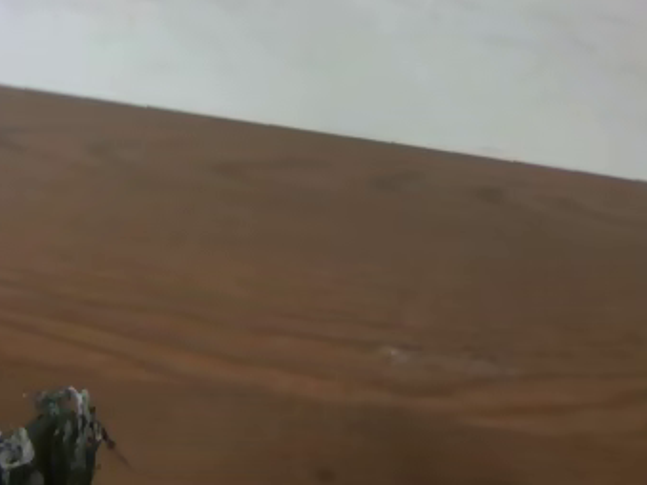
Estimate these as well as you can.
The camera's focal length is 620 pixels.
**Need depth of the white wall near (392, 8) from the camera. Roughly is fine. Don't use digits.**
Fifty-five centimetres

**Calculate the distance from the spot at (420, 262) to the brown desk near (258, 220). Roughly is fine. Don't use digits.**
Twelve centimetres

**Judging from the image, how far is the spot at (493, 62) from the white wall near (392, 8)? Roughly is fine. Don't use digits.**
Eleven centimetres

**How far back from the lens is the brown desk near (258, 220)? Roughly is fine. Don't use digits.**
Forty-seven centimetres

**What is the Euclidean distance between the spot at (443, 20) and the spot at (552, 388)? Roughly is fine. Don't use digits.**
Thirty-five centimetres

